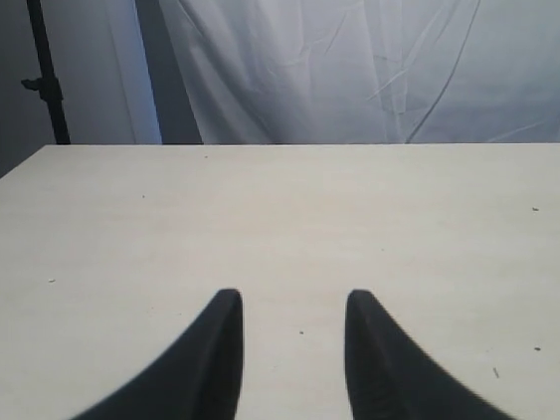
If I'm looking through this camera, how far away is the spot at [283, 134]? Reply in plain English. The estimated depth of the spot at [283, 134] from the camera is 881 millimeters.
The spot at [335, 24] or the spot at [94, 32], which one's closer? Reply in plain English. Between the spot at [94, 32] and the spot at [335, 24], the lens is nearest to the spot at [335, 24].
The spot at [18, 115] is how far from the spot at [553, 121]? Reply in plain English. In the real scene, the spot at [553, 121] and the spot at [18, 115] are separated by 963 millimeters, point to point.
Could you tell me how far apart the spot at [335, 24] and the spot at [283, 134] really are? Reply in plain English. A straight line from the spot at [335, 24] to the spot at [283, 134] would be 218 millimeters long.
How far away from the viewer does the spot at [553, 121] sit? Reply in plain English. The photo places the spot at [553, 121] at a depth of 772 millimeters.
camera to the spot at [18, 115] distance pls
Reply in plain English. In camera coordinates, the spot at [18, 115] has a depth of 965 millimeters.
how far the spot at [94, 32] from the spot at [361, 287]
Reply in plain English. The vector from the spot at [94, 32] to the spot at [361, 287] has a length of 789 millimeters.
